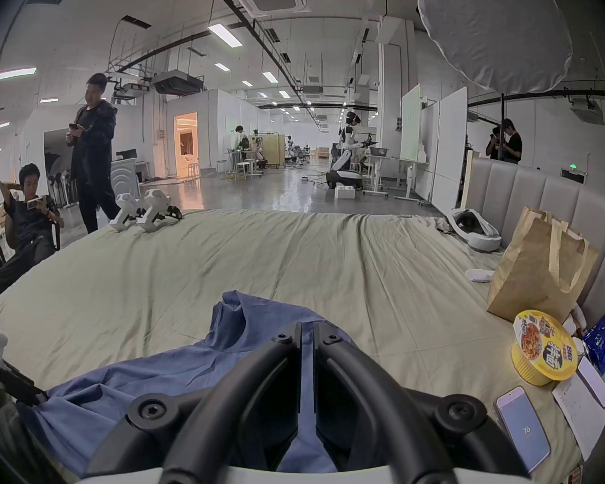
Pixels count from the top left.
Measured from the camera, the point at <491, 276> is 0.45 meters away.
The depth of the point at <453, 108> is 1.98 meters.
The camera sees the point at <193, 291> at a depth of 0.44 meters.
